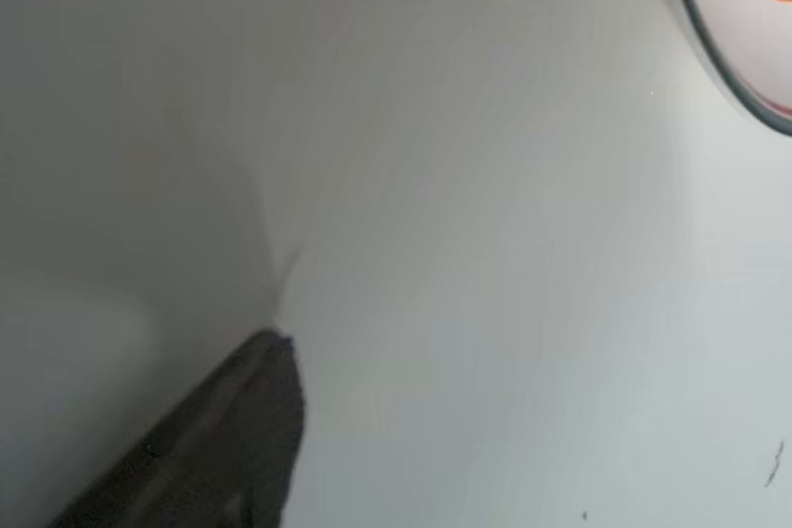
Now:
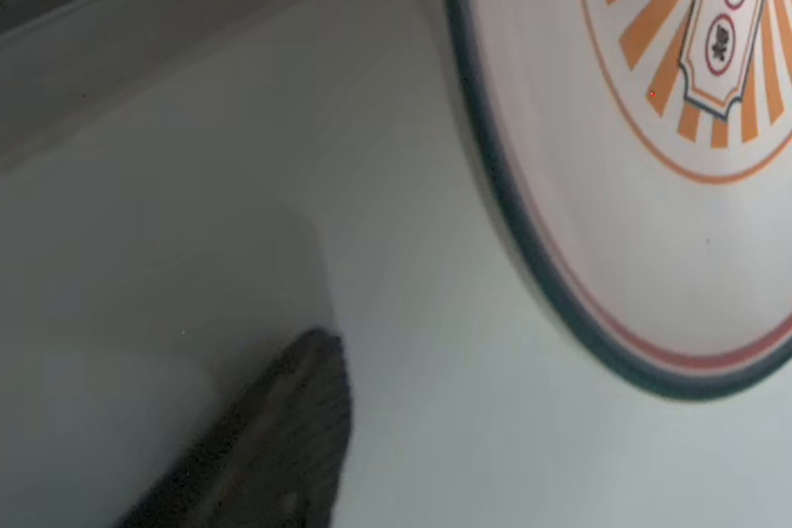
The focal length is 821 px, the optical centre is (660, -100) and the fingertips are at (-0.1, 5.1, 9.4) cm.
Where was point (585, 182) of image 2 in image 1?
out of view
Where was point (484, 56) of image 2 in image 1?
out of view
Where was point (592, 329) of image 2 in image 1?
[701, 34]
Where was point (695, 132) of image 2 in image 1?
out of view
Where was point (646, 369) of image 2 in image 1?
[731, 79]
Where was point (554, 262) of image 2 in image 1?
out of view
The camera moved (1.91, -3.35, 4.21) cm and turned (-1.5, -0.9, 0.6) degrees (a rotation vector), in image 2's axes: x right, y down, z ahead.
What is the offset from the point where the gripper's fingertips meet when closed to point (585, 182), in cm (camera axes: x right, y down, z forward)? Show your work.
Same point in image 1: out of view, so can't triangulate
Estimated depth: about 12.2 cm
Right of the camera: about -1.1 cm
Down from the camera: about 3.9 cm
From the fingertips = (right, down, depth) - fingertips = (-1.1, 3.9, 12.2) - (-0.1, 5.1, 9.4) = (-1.0, -1.2, 2.8) cm
Between the fingers? no
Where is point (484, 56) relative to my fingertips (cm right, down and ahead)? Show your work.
Same point in image 1: out of view, so can't triangulate
Estimated depth: about 9.3 cm
Right of the camera = (x - centre x) * depth / focal length = (484 - 660) * 9.3 / 821 = -2.0 cm
Down from the camera = (y - centre y) * depth / focal length = (56 - (-100)) * 9.3 / 821 = 1.8 cm
From the fingertips = (right, down, depth) - fingertips = (-2.0, 1.8, 9.3) - (-0.1, 5.1, 9.4) = (-1.9, -3.3, -0.1) cm
Between the fingers? no
